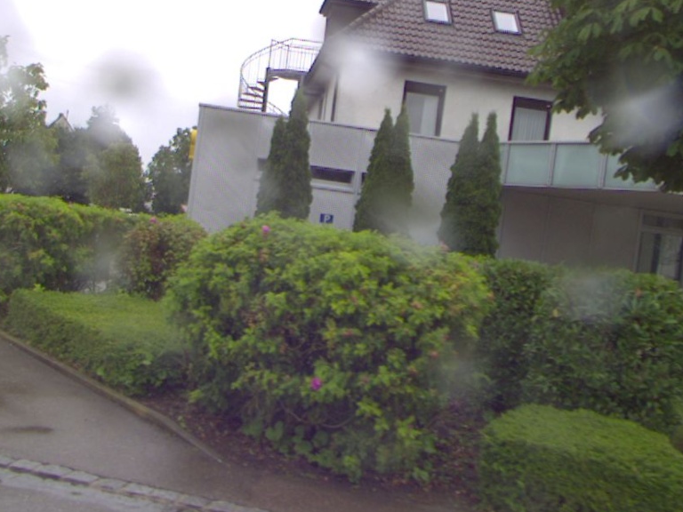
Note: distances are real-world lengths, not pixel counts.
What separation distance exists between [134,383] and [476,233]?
11.4 meters

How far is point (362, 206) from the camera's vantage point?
17853mm

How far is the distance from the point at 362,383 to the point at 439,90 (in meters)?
20.7

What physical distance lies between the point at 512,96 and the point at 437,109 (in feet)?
7.03

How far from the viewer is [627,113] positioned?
1008 cm

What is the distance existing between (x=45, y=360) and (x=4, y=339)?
111cm

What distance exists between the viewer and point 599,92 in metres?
10.6

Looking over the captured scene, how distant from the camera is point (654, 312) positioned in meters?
7.02

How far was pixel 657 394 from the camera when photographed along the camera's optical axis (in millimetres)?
7000

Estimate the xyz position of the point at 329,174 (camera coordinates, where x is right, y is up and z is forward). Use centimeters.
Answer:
(-33, 194, 2177)

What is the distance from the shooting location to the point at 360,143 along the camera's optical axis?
20250 millimetres

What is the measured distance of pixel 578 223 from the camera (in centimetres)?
2102

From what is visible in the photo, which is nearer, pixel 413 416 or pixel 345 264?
pixel 345 264

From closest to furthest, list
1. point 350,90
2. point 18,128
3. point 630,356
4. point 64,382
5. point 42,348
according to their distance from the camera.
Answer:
point 630,356 → point 64,382 → point 42,348 → point 18,128 → point 350,90

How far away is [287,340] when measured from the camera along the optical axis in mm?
6144

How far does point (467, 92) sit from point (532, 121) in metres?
2.22

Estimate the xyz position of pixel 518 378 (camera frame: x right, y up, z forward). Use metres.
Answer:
(1.66, -1.12, 8.49)

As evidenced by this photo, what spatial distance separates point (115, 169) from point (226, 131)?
20.2m

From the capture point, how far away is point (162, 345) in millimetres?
7771

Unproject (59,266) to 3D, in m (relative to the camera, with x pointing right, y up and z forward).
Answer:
(-3.39, -0.12, 10.27)

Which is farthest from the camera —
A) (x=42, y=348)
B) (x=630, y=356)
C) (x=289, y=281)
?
(x=42, y=348)

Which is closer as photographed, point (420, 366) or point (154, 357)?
point (420, 366)

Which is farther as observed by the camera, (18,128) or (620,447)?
(18,128)
